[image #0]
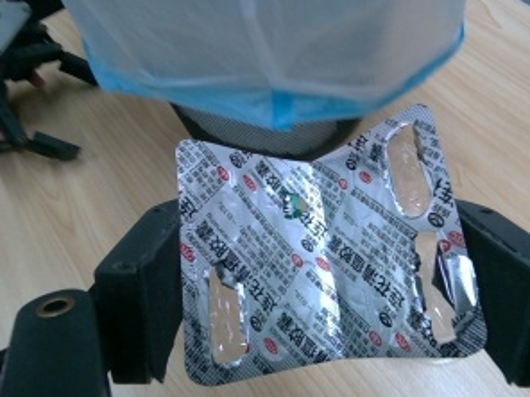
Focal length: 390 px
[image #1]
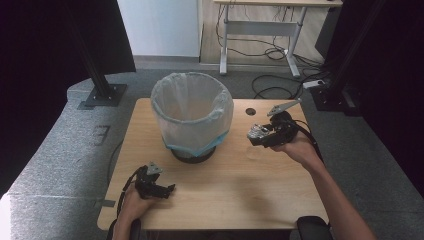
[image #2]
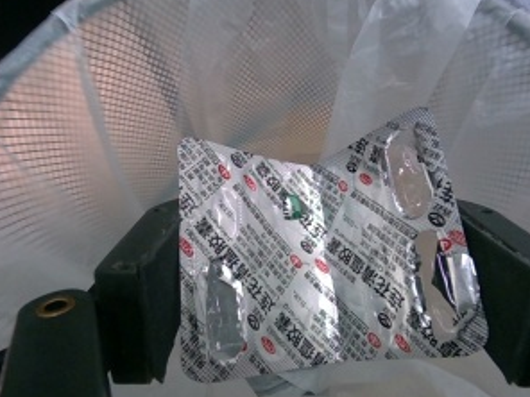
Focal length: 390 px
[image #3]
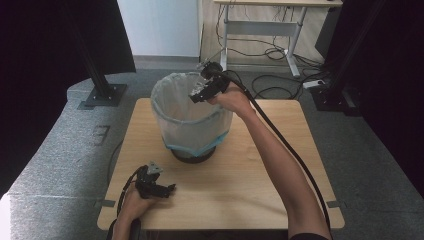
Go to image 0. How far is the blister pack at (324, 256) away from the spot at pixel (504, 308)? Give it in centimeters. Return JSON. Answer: {"value_cm": 3.7}
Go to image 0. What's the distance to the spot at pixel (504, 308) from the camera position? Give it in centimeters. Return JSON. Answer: {"value_cm": 7.6}
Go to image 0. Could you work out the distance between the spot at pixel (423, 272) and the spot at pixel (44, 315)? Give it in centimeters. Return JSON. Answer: {"value_cm": 7.1}
